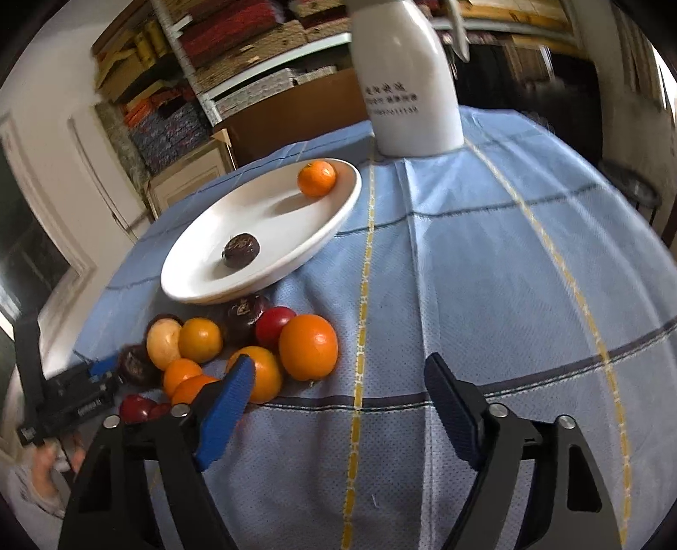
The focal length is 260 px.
- deeper of point (457,498) and point (352,478): point (352,478)
- distance camera to point (391,105): 293mm
- depth of point (267,345): 170mm
- point (140,149) camera range: 1147mm
- depth to point (402,174): 303mm
